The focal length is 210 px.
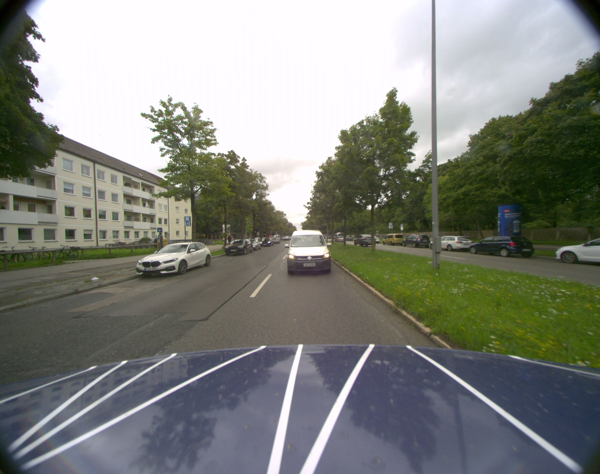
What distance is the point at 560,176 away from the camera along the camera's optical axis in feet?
36.0

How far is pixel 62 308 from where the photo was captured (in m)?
5.64

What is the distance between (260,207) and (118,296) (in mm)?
28863

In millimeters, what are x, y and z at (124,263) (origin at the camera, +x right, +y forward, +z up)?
(-11477, 13718, -1541)

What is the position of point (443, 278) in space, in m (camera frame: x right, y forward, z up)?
(4.18, 6.21, -1.15)

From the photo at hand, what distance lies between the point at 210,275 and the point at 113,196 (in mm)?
37307

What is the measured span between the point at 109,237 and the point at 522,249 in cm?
4730

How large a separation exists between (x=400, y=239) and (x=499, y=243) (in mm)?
16624

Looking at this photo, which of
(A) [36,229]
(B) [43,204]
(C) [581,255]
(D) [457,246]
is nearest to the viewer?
(C) [581,255]

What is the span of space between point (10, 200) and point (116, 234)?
43.3 ft

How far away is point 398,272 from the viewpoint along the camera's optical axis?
7450 millimetres

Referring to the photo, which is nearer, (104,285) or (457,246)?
(104,285)

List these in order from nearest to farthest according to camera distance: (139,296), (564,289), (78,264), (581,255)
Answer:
(564,289), (139,296), (581,255), (78,264)

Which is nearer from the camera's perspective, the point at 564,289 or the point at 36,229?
the point at 564,289

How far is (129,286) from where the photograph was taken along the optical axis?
8053 millimetres

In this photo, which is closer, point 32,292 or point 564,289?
point 564,289

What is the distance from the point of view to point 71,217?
26.7 m

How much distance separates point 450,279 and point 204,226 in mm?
67477

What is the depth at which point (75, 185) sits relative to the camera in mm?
27308

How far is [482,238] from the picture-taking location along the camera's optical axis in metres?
40.2

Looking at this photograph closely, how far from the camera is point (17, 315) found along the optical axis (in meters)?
5.33

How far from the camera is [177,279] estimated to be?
9.05 metres

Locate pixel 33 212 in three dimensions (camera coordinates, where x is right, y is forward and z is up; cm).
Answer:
(-3049, 2401, 305)
